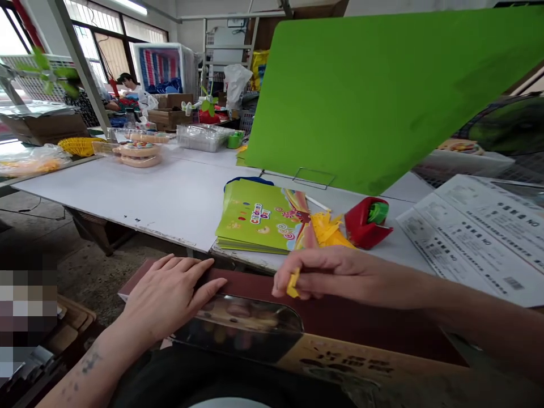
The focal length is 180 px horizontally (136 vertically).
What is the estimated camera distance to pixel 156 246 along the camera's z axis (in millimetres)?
1018

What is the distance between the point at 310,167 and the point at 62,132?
1.424 m

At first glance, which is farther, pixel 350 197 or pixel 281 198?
pixel 350 197

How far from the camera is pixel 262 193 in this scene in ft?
2.248

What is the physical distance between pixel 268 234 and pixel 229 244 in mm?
118

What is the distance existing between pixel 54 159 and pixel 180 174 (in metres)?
0.546

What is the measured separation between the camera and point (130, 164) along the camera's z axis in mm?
672

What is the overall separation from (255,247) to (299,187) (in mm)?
444

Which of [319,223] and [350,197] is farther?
[350,197]

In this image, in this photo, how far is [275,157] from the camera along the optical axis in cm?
83.1

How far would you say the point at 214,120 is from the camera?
1.667 m

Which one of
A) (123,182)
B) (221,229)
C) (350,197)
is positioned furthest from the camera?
(350,197)

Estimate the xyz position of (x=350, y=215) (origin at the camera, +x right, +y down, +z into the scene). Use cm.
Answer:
(23.7, 5.0, 67.2)

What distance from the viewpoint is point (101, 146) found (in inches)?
23.76

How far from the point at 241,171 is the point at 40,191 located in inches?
31.57

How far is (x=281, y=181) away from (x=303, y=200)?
16.2cm

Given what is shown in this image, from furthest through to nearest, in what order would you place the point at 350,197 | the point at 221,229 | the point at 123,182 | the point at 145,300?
the point at 350,197 → the point at 123,182 → the point at 221,229 → the point at 145,300

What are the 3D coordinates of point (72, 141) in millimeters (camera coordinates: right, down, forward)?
(-969, -419, 623)

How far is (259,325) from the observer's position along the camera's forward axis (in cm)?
27.9

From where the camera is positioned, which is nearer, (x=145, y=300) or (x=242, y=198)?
(x=145, y=300)

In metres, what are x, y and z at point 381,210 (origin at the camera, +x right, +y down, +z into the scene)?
(0.286, 0.025, 0.604)

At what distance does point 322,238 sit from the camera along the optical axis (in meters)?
0.562

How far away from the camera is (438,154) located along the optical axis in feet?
4.617
